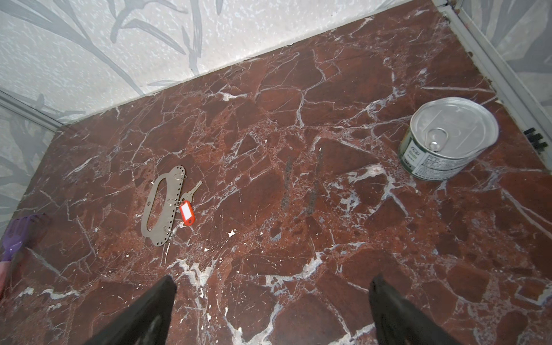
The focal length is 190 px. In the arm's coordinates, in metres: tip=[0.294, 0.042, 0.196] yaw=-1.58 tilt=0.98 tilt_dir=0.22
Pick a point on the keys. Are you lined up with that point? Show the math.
Keys: at (187, 213)
Spot straight below the gripper: (314, 281)
Gap right in the image ≈ -0.218 m
Gap up in the image ≈ 0.107 m
Image right, in the arm's axes = (cos(yaw), sin(yaw)) = (cos(-1.58), sin(-1.58)) = (-0.009, -1.000)
Image up, in the arm's axes = (-sin(yaw), cos(yaw)) = (1.000, -0.009)
Move = gap right × image right + gap up × image up = -0.218 × (-0.009, -1.000) + 0.107 × (1.000, -0.009) = (0.109, 0.217) m
New position = tip + move = (0.294, 0.042) + (0.109, 0.217) = (0.403, 0.259) m
Distance to move = √(0.109² + 0.217²) = 0.243 m
Lined up (within 0.02 m)? 0.243 ≥ 0.02, so no
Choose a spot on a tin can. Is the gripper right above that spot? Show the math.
Tin can: at (447, 140)
Spot straight below the gripper: (314, 281)
Gap right in the image ≈ 0.167 m
Gap up in the image ≈ 0.128 m
Image right, in the arm's axes = (cos(yaw), sin(yaw)) = (cos(-1.58), sin(-1.58)) = (-0.009, -1.000)
Image up, in the arm's axes = (-sin(yaw), cos(yaw)) = (1.000, -0.009)
Move = gap right × image right + gap up × image up = 0.167 × (-0.009, -1.000) + 0.128 × (1.000, -0.009) = (0.126, -0.168) m
New position = tip + move = (0.294, 0.042) + (0.126, -0.168) = (0.420, -0.126) m
Distance to move = √(0.126² + (-0.168)²) = 0.210 m
Lined up (within 0.02 m)? 0.210 ≥ 0.02, so no
